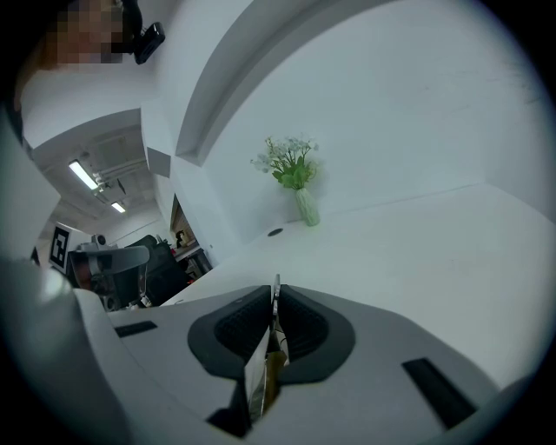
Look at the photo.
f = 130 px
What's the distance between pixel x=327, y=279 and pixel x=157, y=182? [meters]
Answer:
3.731 m
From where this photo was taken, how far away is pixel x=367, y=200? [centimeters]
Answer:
35.7 cm
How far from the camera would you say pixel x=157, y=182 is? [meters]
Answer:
2.363 m
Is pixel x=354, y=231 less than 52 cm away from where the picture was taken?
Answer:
yes
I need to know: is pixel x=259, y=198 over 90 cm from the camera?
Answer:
no
